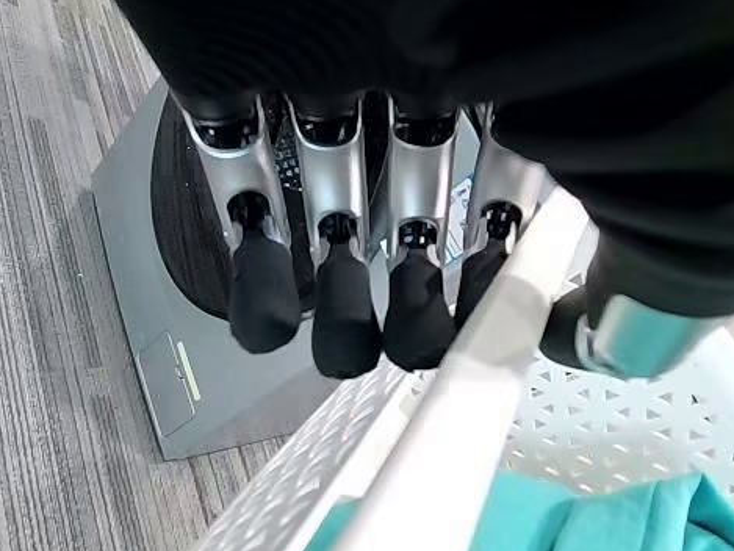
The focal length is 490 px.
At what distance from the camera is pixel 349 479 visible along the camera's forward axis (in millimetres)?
145

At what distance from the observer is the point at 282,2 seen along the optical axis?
0.06m

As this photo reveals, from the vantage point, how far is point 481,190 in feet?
0.41

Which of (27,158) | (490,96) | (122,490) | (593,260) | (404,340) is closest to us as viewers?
(490,96)

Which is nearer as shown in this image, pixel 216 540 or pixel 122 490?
pixel 216 540

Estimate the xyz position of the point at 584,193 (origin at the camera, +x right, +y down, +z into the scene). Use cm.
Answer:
(3.3, -1.3, 7.5)

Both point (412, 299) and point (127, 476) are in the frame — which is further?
point (127, 476)

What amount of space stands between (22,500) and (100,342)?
0.25m

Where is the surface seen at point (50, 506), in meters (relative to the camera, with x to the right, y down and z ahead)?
(-0.410, 0.300, 0.628)

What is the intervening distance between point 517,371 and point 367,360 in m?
0.04

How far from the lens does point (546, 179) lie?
125mm

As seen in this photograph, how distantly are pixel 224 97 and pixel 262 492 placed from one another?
14.1 cm

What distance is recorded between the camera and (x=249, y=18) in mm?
68

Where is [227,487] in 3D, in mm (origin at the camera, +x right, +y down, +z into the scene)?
(-240, 364, 821)

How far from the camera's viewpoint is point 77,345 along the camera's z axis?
76.1cm

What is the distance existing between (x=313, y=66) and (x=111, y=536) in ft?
2.56

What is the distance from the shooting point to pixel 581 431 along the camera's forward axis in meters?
0.23

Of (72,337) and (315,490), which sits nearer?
(315,490)

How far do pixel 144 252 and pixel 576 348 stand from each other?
826 millimetres

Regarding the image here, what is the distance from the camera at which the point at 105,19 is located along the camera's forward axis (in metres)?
1.24

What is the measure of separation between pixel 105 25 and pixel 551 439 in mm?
1401

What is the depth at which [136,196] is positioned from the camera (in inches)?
33.36

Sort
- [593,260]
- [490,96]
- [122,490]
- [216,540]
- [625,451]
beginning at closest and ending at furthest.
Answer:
1. [490,96]
2. [593,260]
3. [216,540]
4. [625,451]
5. [122,490]
